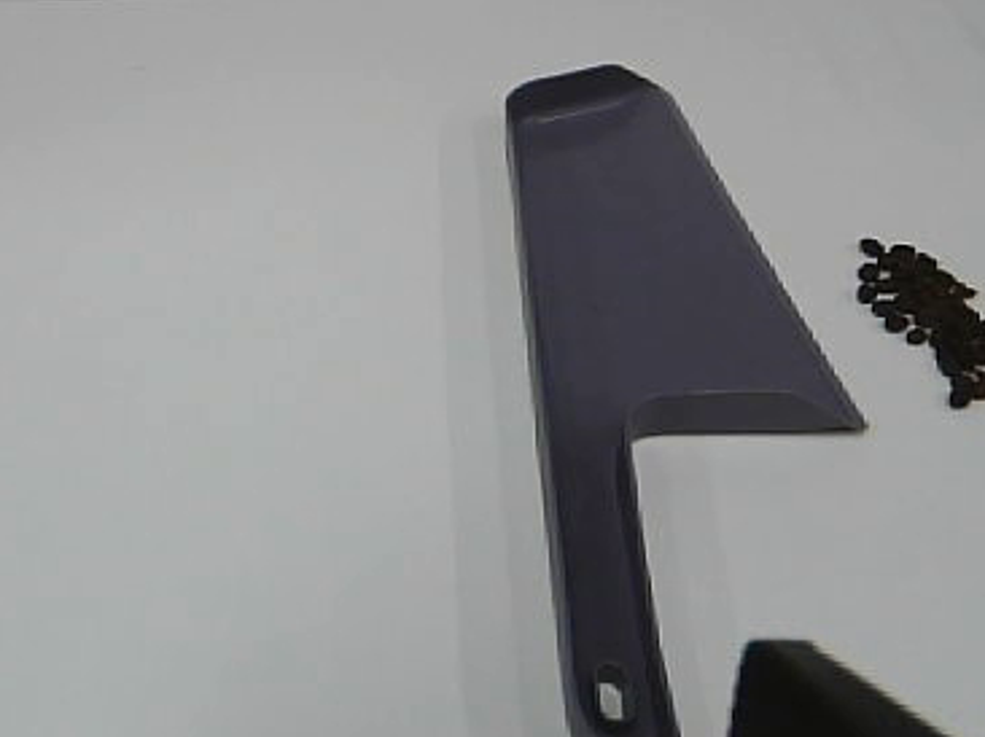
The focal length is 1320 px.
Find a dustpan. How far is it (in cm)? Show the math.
Pixel: (644, 340)
Edge pixels: (533, 435), (855, 403)
Size in the image = √((855 - 533)² + (435 - 403)²) = 324 px
Real size ≈ 11.9 cm
Distance from the camera = focal length × real size / size in the image = 1320 × 11.9 / 324 = 48.5 cm
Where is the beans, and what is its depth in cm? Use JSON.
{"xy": [932, 313], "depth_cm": 52.1}
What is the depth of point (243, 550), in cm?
45.4
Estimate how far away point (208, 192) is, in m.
0.583
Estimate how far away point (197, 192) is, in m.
0.584
